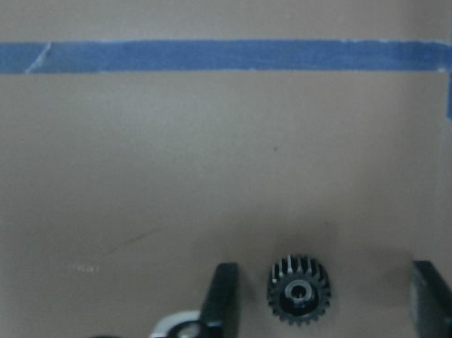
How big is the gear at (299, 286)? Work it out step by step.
True size ≈ 2.3 cm
Edge pixels: (299, 255), (299, 324)
Size in pixels = 324 − 255 = 69 px
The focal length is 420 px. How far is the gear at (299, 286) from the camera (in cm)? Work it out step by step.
Depth = focal length × true size ÷ size in pixels = 420 × 2.3 ÷ 69 = 14.0 cm
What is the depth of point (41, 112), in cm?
13.9
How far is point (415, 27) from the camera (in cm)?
13.9
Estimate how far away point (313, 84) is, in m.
0.141
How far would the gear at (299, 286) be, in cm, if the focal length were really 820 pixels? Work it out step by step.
Depth = focal length × true size ÷ size in pixels = 820 × 2.3 ÷ 69 = 27.3 cm
